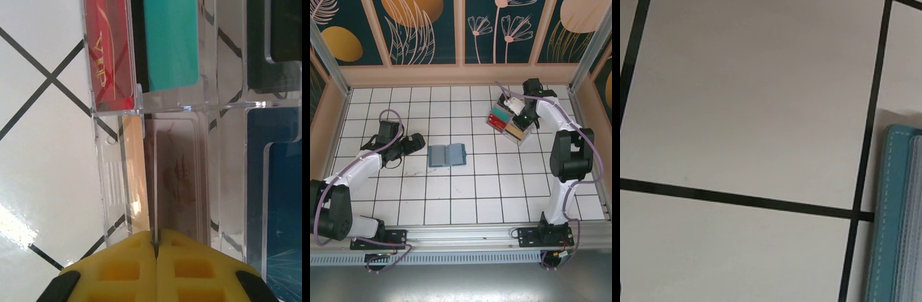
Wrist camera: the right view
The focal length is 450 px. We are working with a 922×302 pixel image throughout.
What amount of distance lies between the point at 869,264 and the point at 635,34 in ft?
0.43

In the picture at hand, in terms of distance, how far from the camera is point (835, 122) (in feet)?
0.62

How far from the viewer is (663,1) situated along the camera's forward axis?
0.17 metres

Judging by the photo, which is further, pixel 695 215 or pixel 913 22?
pixel 913 22

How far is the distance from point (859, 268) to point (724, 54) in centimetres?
10.6

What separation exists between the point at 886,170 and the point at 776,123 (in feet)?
0.16

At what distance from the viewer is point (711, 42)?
0.17 metres

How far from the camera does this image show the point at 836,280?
0.19 metres

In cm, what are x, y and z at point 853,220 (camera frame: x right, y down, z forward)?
(3.5, 2.9, 19.3)

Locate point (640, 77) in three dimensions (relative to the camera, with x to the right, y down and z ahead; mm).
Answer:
(-46, -27, 165)

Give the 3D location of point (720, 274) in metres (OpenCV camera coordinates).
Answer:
(-0.018, 0.045, 0.176)

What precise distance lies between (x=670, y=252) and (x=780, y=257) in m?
0.04

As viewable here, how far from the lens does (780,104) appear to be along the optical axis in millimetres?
181

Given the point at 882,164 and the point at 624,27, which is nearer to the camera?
the point at 624,27

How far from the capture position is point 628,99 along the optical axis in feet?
0.54

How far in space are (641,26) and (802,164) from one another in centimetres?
8.0

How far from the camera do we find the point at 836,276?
191mm

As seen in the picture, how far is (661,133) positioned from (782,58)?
55 mm

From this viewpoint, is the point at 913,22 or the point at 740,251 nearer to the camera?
the point at 740,251

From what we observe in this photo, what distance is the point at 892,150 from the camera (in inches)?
7.40

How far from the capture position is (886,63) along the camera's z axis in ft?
0.64
